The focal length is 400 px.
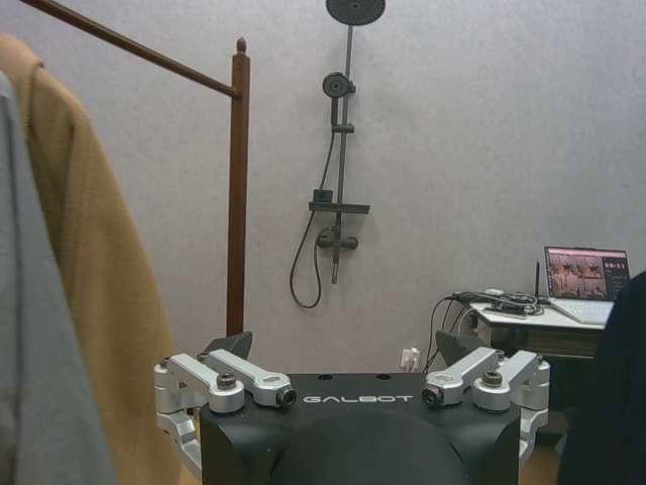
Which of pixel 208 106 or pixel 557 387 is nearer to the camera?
pixel 557 387

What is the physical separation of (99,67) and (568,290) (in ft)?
7.71

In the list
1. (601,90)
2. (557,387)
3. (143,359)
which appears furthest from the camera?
(601,90)

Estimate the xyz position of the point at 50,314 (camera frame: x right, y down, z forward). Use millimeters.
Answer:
(-279, 68, 401)

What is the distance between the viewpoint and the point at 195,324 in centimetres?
197.6

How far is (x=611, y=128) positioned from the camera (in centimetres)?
177.6

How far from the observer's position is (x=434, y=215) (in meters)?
1.86

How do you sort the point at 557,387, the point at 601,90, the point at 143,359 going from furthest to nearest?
the point at 601,90, the point at 557,387, the point at 143,359

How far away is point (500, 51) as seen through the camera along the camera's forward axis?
1.77 metres

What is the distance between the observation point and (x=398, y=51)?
5.912ft

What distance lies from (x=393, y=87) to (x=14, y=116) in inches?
65.26

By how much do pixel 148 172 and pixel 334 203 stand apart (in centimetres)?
92.8

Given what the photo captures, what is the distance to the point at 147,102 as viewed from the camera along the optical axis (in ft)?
6.20

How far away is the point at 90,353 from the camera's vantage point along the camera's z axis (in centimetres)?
45.0

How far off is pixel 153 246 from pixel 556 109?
2.00m

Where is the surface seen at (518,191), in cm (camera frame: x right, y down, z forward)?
(89.8, -26.1, 182.7)

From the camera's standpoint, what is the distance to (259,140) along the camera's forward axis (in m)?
1.88

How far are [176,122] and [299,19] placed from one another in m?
0.75

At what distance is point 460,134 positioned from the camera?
1819 mm

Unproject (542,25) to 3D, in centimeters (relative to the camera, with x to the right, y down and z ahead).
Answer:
(97.4, -99.2, 175.3)

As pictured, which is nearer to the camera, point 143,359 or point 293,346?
point 143,359

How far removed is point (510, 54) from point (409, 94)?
48.1 centimetres
